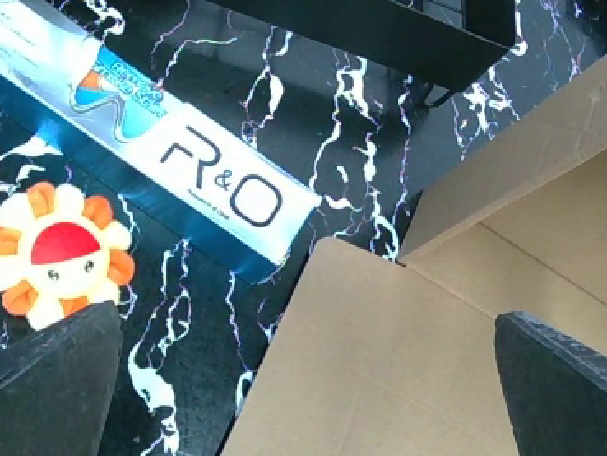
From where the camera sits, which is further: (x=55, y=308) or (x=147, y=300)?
(x=147, y=300)

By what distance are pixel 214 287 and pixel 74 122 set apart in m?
0.105

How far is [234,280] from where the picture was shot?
1.110 feet

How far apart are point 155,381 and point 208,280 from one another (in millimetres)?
57

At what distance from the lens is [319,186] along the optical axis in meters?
0.381

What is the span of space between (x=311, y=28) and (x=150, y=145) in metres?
0.130

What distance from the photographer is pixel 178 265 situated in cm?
32.9

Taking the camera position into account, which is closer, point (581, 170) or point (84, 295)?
point (84, 295)

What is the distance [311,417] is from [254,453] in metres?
0.035

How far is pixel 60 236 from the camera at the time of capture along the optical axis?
0.290 meters

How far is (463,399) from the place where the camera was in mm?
366

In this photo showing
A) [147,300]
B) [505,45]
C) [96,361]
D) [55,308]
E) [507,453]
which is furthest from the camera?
[505,45]

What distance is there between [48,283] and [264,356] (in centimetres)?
11.1

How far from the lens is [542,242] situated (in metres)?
0.411

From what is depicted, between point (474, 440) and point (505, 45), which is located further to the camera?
point (505, 45)

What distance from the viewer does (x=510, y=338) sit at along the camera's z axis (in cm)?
13.0

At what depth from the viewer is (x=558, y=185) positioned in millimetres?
359

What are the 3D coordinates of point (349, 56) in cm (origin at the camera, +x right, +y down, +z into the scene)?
(3.1, -11.3, 42.6)

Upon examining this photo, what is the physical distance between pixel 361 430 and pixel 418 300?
0.282ft

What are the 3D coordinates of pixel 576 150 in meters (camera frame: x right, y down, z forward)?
(0.115, -0.032, 0.266)

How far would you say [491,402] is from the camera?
14.66 inches

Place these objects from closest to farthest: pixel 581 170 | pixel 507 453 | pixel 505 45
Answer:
pixel 581 170 < pixel 507 453 < pixel 505 45

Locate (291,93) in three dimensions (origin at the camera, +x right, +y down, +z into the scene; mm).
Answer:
(-7, -83, 397)
